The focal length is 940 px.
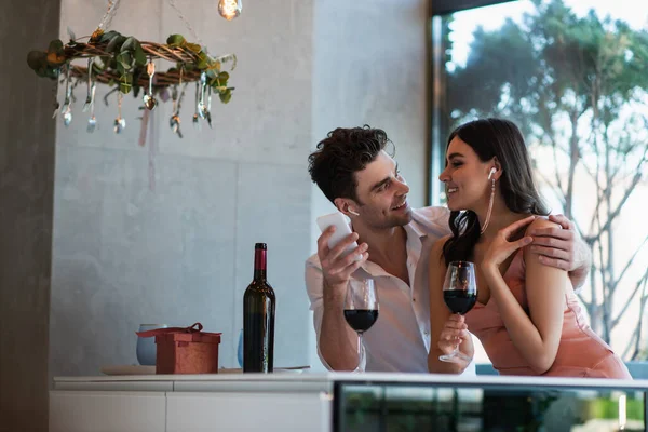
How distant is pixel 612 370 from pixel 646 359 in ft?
6.93

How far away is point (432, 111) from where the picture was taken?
206 inches

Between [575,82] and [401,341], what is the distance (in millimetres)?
2276

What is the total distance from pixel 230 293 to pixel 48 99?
1.13 meters

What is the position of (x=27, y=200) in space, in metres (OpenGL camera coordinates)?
(-1.24, 0.07, -3.91)

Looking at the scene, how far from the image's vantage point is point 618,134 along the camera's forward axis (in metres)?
4.61

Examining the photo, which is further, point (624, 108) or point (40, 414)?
point (624, 108)

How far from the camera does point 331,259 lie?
265cm

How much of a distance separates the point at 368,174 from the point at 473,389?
1403mm

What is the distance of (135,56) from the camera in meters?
3.12

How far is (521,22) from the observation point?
496 centimetres

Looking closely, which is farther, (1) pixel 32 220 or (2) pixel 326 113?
(2) pixel 326 113

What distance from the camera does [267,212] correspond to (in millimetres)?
4277

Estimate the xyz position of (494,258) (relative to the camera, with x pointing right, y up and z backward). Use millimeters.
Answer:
(442, -111, -2438)

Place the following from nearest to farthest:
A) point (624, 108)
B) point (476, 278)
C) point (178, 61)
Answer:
point (476, 278) → point (178, 61) → point (624, 108)

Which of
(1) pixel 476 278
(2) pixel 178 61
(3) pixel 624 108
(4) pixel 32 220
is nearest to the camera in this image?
(1) pixel 476 278

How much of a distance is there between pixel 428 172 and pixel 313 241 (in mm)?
1073

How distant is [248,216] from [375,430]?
8.50 ft

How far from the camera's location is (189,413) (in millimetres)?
2137

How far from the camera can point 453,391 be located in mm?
1785

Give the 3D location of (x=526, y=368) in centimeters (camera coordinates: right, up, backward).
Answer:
(55, -42, -256)

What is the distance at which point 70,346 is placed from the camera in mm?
3766
